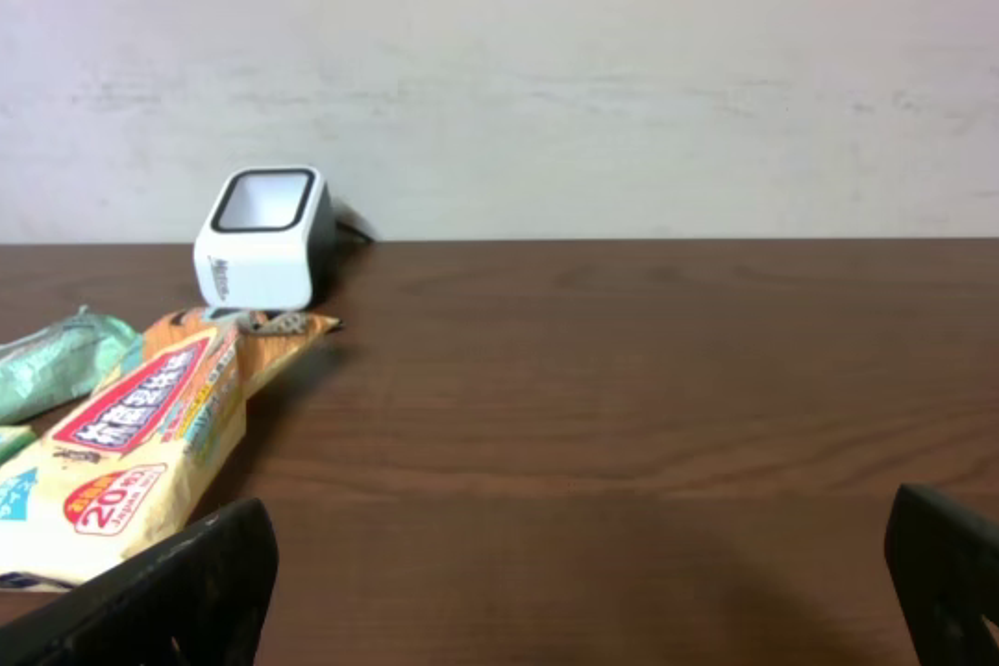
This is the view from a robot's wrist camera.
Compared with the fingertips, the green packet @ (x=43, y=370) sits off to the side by 329 millimetres left.
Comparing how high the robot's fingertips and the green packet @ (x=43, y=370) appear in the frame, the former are lower.
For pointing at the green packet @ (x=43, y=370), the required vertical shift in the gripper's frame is down.
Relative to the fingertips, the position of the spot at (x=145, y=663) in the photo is lower.
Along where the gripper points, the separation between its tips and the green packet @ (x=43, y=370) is 252 millimetres.
